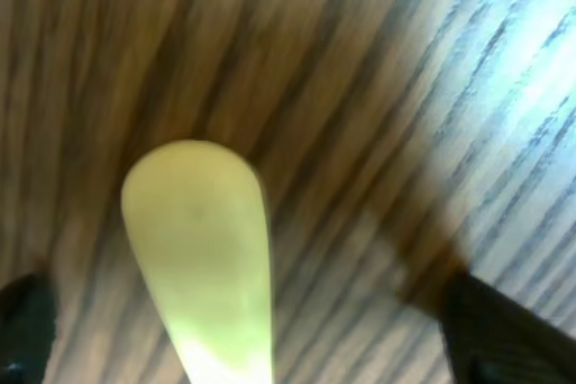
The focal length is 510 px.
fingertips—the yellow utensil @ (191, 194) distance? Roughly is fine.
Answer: I'd put it at 3 centimetres.
